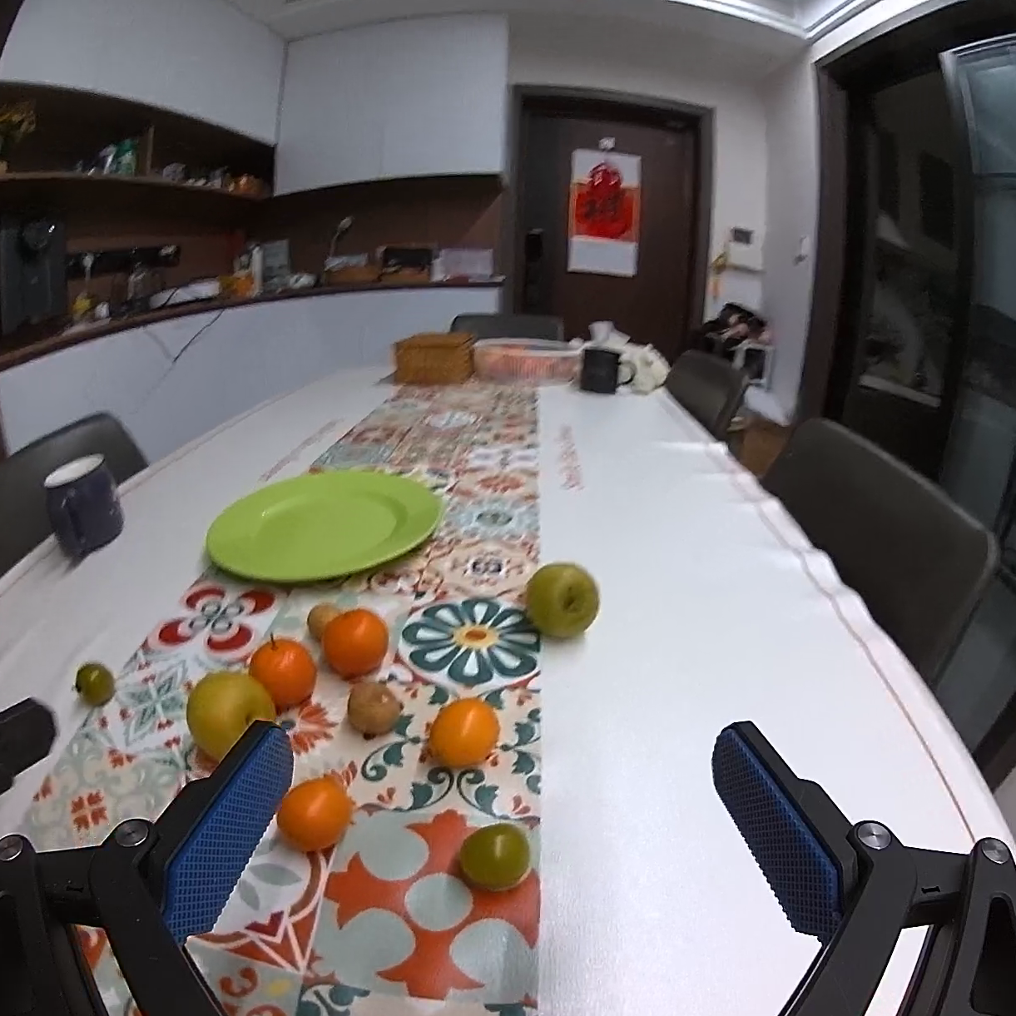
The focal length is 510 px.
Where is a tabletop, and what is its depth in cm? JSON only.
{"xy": [704, 582], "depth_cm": 40.5}
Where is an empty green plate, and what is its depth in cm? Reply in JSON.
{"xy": [325, 524], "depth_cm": 46.1}
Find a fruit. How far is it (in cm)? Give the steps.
Pixel: (354, 641)
Opposite edges: (322, 655), (389, 633)
Apparent span = √((389 - 322)² + (655 - 633)²) = 71 px
Physical span ≈ 4.2 cm
Depth = focal length · physical span / apparent span = 510 · 4.2 / 71 = 30.2 cm
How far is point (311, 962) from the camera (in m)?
0.151
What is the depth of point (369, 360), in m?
2.055
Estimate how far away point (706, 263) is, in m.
1.973
